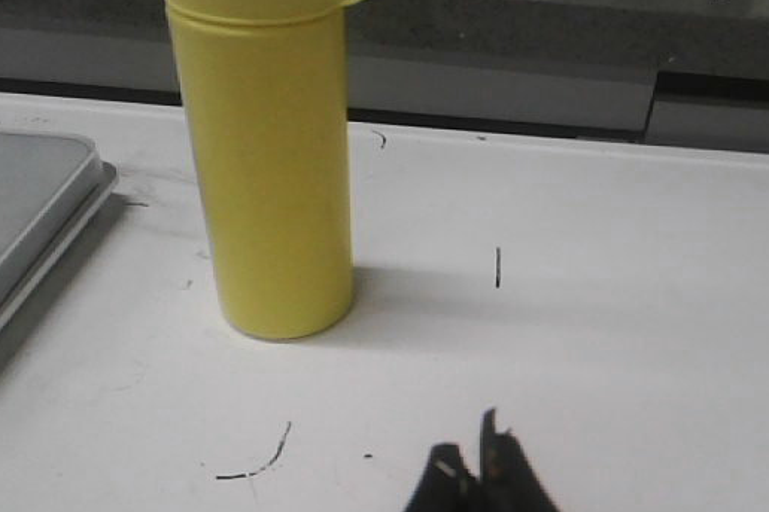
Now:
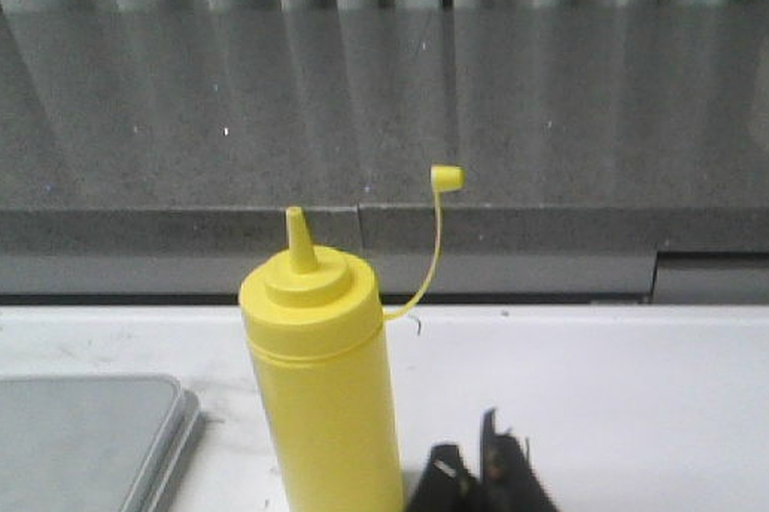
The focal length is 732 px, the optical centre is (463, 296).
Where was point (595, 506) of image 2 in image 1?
[573, 312]
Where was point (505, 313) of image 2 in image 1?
[482, 137]
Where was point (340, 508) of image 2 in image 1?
[275, 264]
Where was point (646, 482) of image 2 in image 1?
[631, 295]
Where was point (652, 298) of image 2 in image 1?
[644, 138]
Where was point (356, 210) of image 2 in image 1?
out of view
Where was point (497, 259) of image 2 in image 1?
[477, 72]
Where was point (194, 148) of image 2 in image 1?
out of view
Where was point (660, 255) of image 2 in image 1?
[661, 78]
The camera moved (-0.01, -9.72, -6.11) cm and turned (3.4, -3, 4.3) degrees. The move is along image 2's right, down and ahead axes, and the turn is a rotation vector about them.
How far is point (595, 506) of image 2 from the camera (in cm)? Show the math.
In image 1: (573, 312)
Lens distortion: small
Without the rotation = (573, 312) rotated by (-3.4, 3, -4.3) degrees = (615, 346)
Disparity in y = 346 - 506 = -160 px
Pixels from centre = 346 - 296 = 50 px
Depth = (focal length * move down - pixels from centre * move ahead) / disparity = (732 * (-9.72) - 50 * (-6.11)) / (-160) = (-7115.04 - (-305.5)) / (-160) = -6809.54 / (-160) = 42.6 cm
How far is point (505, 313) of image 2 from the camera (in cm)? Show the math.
In image 1: (482, 137)
Lens distortion: small
Without the rotation = (482, 137) rotated by (-3.4, 3, -4.3) degrees = (510, 179)
Disparity in y = 179 - 313 = -134 px
Pixels from centre = 179 - 296 = -117 px
Depth = (focal length * move down - pixels from centre * move ahead) / disparity = (732 * (-9.72) - (-117) * (-6.11)) / (-134) = (-7115.04 - 714.87) / (-134) = -7829.91 / (-134) = 58.4 cm
